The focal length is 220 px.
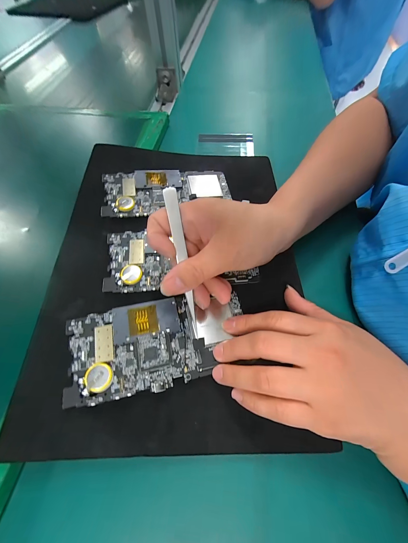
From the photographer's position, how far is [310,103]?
45.66 inches

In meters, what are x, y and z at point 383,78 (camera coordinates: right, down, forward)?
(0.195, -0.210, 0.243)

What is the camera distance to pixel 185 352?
0.641ft

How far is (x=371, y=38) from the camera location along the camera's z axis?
82.8 cm

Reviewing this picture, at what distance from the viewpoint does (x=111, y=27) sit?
2.841 feet

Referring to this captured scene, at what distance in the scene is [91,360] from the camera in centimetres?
18.5

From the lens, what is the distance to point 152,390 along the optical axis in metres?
0.179

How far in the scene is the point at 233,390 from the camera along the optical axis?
0.561 feet

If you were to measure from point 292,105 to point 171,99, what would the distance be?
993 mm

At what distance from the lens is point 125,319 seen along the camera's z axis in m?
0.200

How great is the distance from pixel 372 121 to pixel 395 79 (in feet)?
0.116

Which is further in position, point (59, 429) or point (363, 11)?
point (363, 11)

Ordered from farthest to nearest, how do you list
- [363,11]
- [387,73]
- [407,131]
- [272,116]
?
[272,116] > [363,11] > [387,73] > [407,131]

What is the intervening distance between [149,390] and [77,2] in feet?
4.679

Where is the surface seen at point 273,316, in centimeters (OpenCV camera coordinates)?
(5.6, 3.6, 18.0)

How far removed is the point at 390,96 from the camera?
0.757 feet

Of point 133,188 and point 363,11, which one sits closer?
point 133,188

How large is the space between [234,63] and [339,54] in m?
0.395

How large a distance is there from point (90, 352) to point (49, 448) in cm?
6.6

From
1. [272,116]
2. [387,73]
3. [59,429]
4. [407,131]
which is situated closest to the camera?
[59,429]

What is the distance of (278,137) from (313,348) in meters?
1.422

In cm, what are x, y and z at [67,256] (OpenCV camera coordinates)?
(-14.3, -1.6, 23.4)

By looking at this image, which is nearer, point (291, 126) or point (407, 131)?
point (407, 131)
